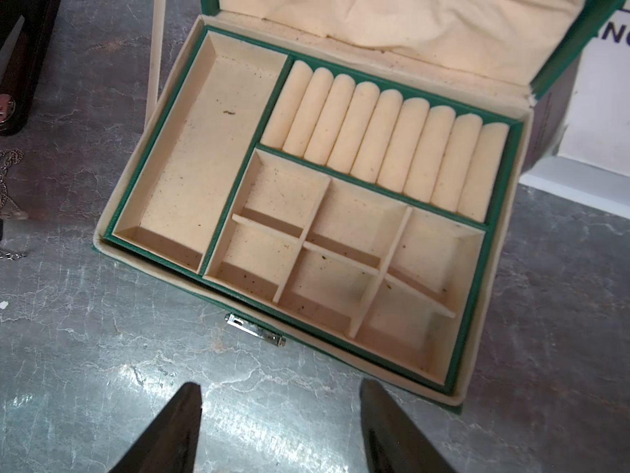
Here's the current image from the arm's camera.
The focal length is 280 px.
> left or right for the box @ x=359, y=269
right
> Alignment to the lid @ x=514, y=42, two components please: lateral and vertical. [m] Round it.
right: 0.14 m, then up: 0.11 m
> camera to the box @ x=359, y=269 distance pls
[m] Round it.
0.16 m
> Report the depth value at the lid @ x=514, y=42. [m] Round it.
0.16 m
